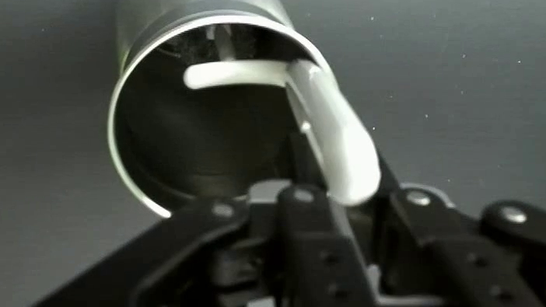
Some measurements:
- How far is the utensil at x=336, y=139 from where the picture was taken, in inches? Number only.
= 6.0
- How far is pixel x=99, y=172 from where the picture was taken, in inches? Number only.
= 17.9
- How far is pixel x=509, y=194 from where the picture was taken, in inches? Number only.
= 21.6
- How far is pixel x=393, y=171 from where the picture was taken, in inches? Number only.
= 20.1
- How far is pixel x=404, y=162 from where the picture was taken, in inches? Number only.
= 20.0
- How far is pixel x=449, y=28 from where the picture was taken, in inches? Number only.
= 17.9
